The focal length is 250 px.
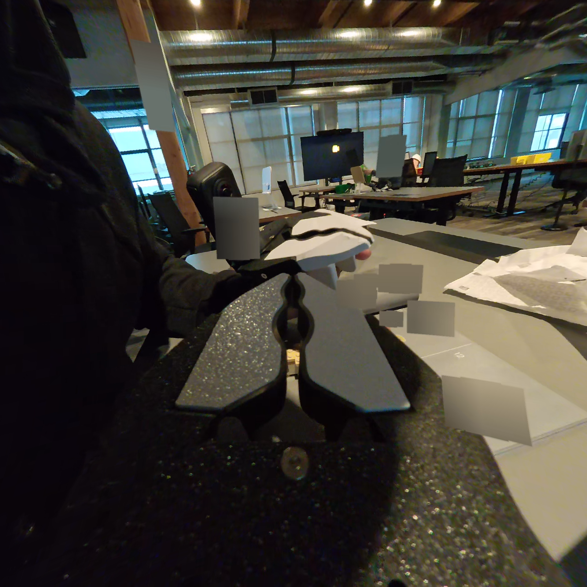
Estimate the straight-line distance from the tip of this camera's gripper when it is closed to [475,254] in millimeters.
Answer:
502

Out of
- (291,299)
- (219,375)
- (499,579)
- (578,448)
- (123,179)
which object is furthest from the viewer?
(123,179)

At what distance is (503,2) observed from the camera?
3841 mm

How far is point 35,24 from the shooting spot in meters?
0.15

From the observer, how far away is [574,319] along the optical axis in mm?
256

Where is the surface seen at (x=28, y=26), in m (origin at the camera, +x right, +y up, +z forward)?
(-0.160, 0.161, 0.148)

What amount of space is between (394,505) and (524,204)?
6401mm

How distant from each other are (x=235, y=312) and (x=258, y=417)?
0.04 metres

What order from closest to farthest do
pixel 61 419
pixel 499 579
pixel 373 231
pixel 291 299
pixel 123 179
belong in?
pixel 499 579, pixel 291 299, pixel 61 419, pixel 123 179, pixel 373 231

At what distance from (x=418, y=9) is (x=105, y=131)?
604.7 cm

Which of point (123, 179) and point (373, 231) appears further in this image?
point (373, 231)

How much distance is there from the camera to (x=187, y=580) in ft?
0.12

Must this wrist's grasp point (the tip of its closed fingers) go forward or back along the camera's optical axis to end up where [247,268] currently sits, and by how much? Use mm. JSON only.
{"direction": "forward", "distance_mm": 84}

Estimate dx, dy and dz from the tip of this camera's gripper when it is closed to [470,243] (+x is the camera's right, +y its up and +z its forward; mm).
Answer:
(398, 102, 410)

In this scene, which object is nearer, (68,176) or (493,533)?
(493,533)

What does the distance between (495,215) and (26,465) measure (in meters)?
5.54

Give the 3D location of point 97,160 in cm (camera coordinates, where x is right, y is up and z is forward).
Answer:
(-19.3, 13.1, 24.2)

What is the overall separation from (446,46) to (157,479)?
6796 mm

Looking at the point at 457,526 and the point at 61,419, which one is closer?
the point at 457,526

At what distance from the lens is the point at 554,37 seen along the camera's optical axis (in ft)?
14.33

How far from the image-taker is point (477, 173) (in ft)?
12.59

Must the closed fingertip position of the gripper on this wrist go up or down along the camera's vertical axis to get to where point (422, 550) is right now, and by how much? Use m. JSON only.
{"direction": "down", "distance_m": 0.051}

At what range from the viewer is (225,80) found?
4482mm

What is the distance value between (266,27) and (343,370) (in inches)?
235.80

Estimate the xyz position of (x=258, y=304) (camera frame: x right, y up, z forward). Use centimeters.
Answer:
(-1.5, -0.4, 10.1)

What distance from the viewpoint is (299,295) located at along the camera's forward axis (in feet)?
0.38

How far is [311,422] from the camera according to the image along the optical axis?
200 mm
